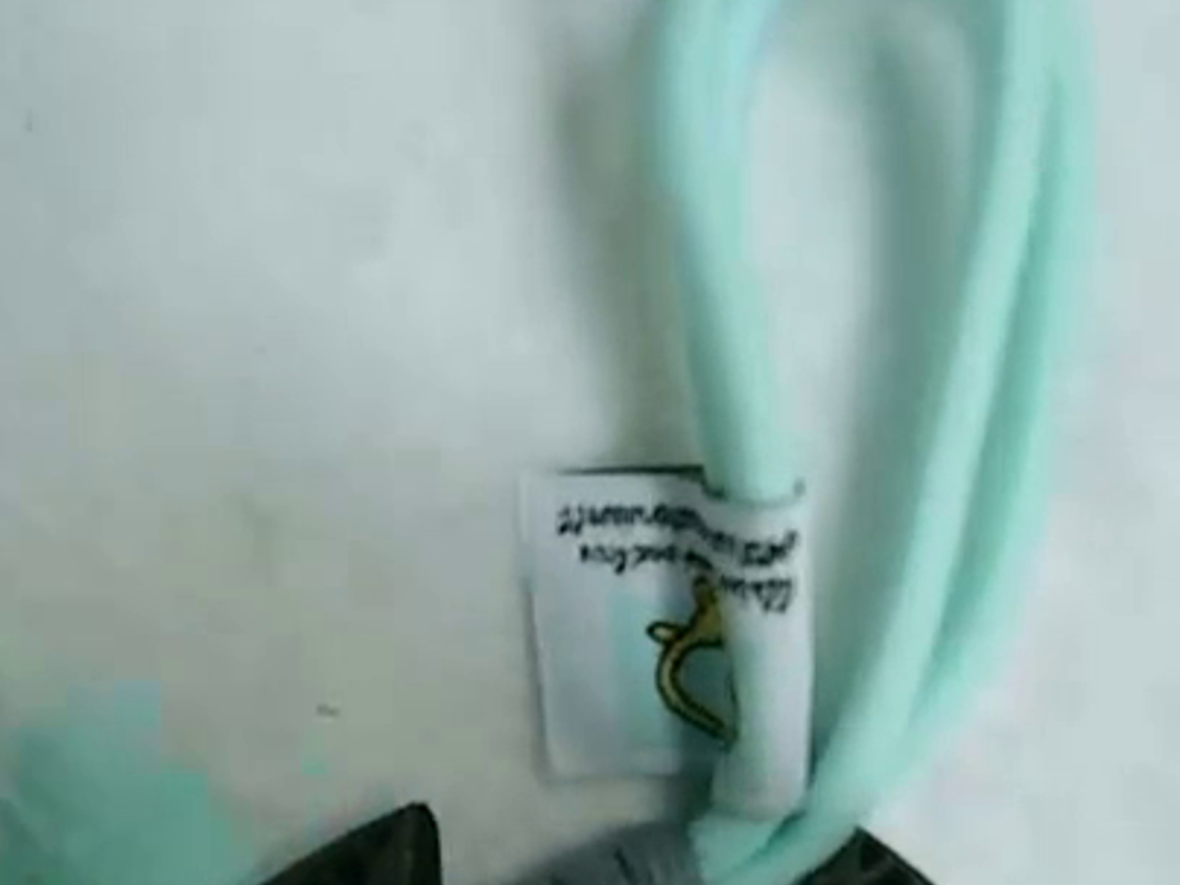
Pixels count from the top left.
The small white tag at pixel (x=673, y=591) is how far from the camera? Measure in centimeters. ~13.6 cm.
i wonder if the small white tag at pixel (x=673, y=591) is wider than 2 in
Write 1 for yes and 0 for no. 0
